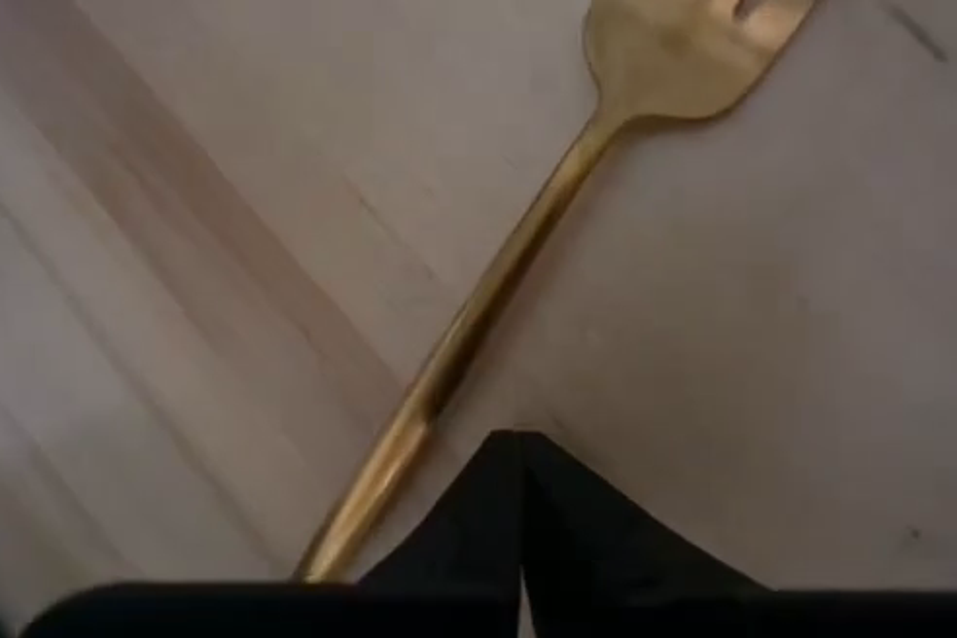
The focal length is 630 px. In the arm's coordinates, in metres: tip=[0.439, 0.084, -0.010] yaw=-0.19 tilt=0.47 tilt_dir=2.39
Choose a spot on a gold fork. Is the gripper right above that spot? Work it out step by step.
Gold fork: at (681, 51)
Going straight down, the gripper lands at: (528, 465)
Offset right in the image ≈ 0.024 m
Offset up in the image ≈ 0.065 m
Image right, in the arm's axes = (cos(yaw), sin(yaw)) = (cos(-0.19), sin(-0.19)) = (0.982, -0.189)
Image up, in the arm's axes = (-sin(yaw), cos(yaw)) = (0.189, 0.982)
Move = offset right × image right + offset up × image up = 0.024 × (0.982, -0.189) + 0.065 × (0.189, 0.982) = (0.036, 0.059) m
Goal = tip + move = (0.439, 0.084) + (0.036, 0.059) = (0.475, 0.143) m
Distance to move = √(0.036² + 0.059²) = 0.069 m
Lined up (within 0.02 m)? 0.069 ≥ 0.02, so no
